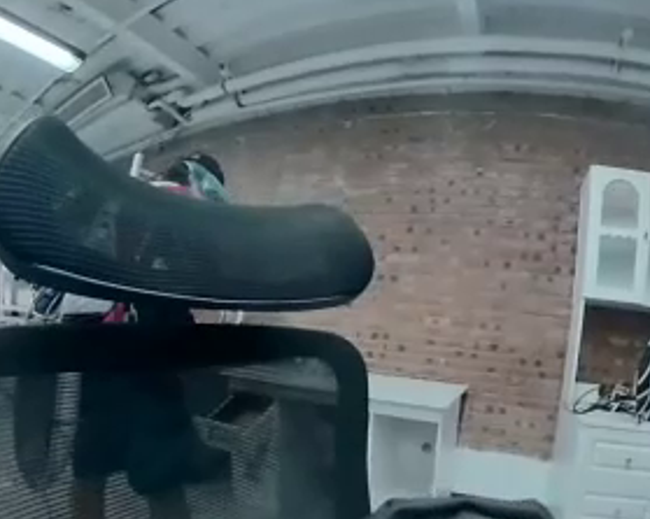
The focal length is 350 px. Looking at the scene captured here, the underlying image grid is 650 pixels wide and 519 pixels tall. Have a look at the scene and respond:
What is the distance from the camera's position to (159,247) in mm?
289

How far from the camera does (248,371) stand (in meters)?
0.41

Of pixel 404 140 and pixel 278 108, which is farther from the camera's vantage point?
pixel 278 108

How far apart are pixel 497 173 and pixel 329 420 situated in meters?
1.85

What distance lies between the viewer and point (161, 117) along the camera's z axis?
9.485 feet

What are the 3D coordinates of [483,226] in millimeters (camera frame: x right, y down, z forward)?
(842, -215, 1843)

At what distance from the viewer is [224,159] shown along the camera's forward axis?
291.1 cm

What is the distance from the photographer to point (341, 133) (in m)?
2.42

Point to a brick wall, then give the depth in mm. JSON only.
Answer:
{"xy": [450, 236], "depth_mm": 1923}

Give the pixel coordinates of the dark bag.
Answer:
[525, 517]

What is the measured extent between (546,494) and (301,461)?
5.748 ft

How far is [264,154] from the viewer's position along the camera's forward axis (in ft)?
8.90

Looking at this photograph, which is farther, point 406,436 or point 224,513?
point 406,436

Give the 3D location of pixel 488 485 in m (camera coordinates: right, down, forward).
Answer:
(0.834, 1.211, 1.483)

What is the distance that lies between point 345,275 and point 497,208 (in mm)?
1718

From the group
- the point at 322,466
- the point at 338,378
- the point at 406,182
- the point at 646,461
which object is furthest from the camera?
the point at 406,182

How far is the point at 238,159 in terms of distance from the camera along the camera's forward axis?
2.83m

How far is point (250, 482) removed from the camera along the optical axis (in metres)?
0.35

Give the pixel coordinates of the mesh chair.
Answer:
(124,471)

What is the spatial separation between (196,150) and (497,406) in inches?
117.85
